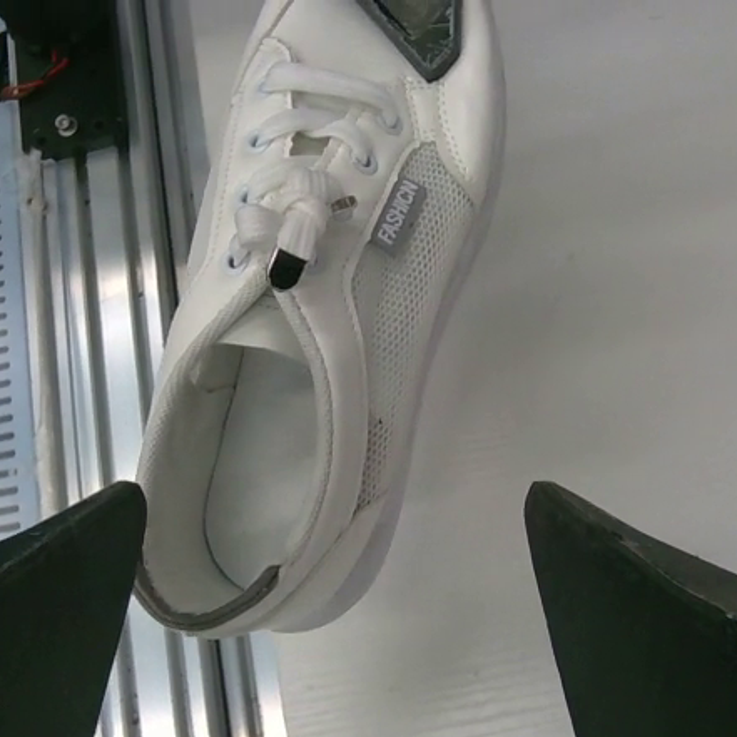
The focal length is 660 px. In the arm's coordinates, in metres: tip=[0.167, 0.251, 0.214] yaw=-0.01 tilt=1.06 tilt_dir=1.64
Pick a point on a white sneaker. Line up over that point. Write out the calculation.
White sneaker: pixel (356, 174)
Where the gripper would land: (354, 501)
Error right in the picture ~ 0.002 m
Error up in the picture ~ 0.092 m
Picture right, in the arm's axes = (cos(yaw), sin(yaw)) = (cos(-0.01), sin(-0.01)) = (1.000, -0.010)
Picture up, in the arm's axes = (-sin(yaw), cos(yaw)) = (0.010, 1.000)
Move = error right * picture right + error up * picture up = 0.002 * (1.000, -0.010) + 0.092 * (0.010, 1.000) = (0.003, 0.092) m
Goal = tip + move = (0.167, 0.251) + (0.003, 0.092) = (0.170, 0.343) m
Distance to move = sqrt(0.003**2 + 0.092**2) = 0.092 m
Lined up before the move (within 0.02 m)? 0.092 >= 0.02, so no
